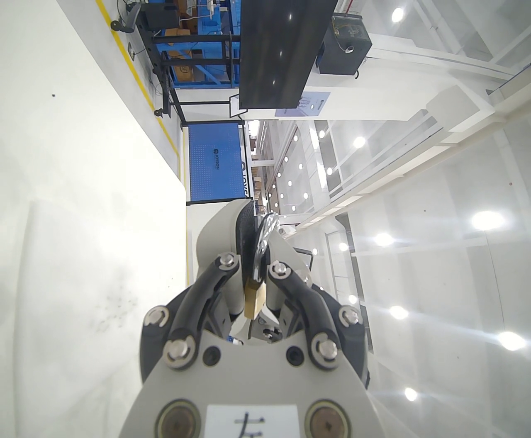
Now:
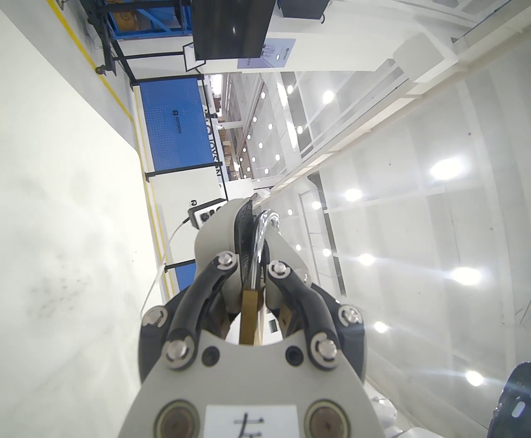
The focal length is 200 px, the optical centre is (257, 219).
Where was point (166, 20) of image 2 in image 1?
[217, 75]
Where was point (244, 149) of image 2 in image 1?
[274, 186]
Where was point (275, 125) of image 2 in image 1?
[305, 166]
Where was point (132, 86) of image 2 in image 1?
[182, 127]
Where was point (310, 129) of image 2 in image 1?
[340, 171]
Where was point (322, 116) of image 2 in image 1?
[353, 160]
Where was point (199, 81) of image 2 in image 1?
[239, 125]
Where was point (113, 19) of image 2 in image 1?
[174, 71]
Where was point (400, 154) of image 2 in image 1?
[436, 201]
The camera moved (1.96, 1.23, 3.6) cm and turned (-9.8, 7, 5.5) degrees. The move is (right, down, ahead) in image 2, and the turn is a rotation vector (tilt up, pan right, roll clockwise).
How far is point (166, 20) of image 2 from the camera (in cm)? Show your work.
In image 1: (217, 75)
Lens distortion: too large to triangulate
Depth by eye ≈ 208.9 cm
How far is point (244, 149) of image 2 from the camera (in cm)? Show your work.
In image 1: (274, 186)
Lens distortion: small
With the camera's turn undone = (274, 186) rotated by (9.8, -7, -5.5) degrees = (245, 149)
Shift in x = 245 - 244 = 1 px, too small to triangulate
Depth by eye ≈ 805.3 cm
